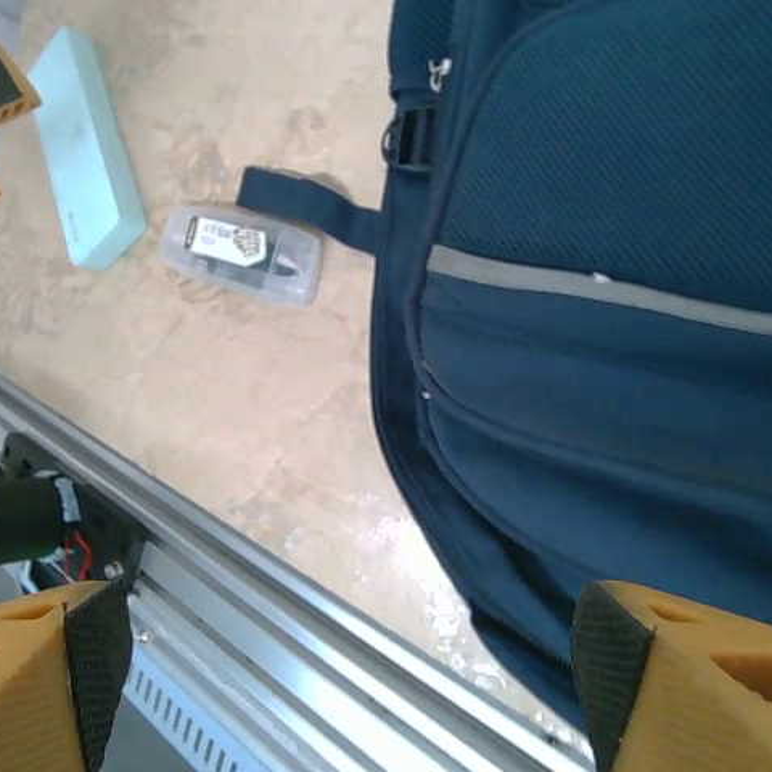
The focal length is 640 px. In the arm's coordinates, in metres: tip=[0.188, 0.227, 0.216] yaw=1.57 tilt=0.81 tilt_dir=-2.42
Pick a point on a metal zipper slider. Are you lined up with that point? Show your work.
Metal zipper slider: at (439, 68)
Spot straight below the gripper: (637, 506)
Offset right in the image ≈ -0.050 m
Offset up in the image ≈ 0.173 m
Image right, in the arm's axes = (cos(yaw), sin(yaw)) = (cos(1.57), sin(1.57)) = (0.001, 1.000)
Image up, in the arm's axes = (-sin(yaw), cos(yaw)) = (-1.000, 0.001)
Move = offset right · image right + offset up · image up = -0.050 · (0.001, 1.000) + 0.173 · (-1.000, 0.001) = (-0.173, -0.050) m
Goal = tip + move = (0.188, 0.227) + (-0.173, -0.050) = (0.015, 0.177) m
Distance to move = √((-0.173)² + (-0.050)²) = 0.180 m
Lined up (within 0.02 m)? 0.180 ≥ 0.02, so no
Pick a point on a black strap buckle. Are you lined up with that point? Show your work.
Black strap buckle: at (407, 145)
Spot straight below the gripper: (637, 506)
Offset right in the image ≈ -0.081 m
Offset up in the image ≈ 0.162 m
Image right, in the arm's axes = (cos(yaw), sin(yaw)) = (cos(1.57), sin(1.57)) = (0.001, 1.000)
Image up, in the arm's axes = (-sin(yaw), cos(yaw)) = (-1.000, 0.001)
Move = offset right · image right + offset up · image up = -0.081 · (0.001, 1.000) + 0.162 · (-1.000, 0.001) = (-0.162, -0.081) m
Goal = tip + move = (0.188, 0.227) + (-0.162, -0.081) = (0.026, 0.146) m
Distance to move = √((-0.162)² + (-0.081)²) = 0.181 m
Lined up (within 0.02 m)? 0.181 ≥ 0.02, so no
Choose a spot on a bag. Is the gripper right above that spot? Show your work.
Bag: at (615, 237)
Spot straight below the gripper: (637, 506)
Offset right in the image ≈ 0.017 m (measured parallel to the ground, though from here the point appears left of the landing spot)
Offset up in the image ≈ 0.084 m
Image right, in the arm's axes = (cos(yaw), sin(yaw)) = (cos(1.57), sin(1.57)) = (0.001, 1.000)
Image up, in the arm's axes = (-sin(yaw), cos(yaw)) = (-1.000, 0.001)
Move = offset right · image right + offset up · image up = 0.017 · (0.001, 1.000) + 0.084 · (-1.000, 0.001) = (-0.084, 0.017) m
Goal = tip + move = (0.188, 0.227) + (-0.084, 0.017) = (0.104, 0.244) m
Distance to move = √((-0.084)² + 0.017²) = 0.086 m
Lined up (within 0.02 m)? 0.086 ≥ 0.02, so no
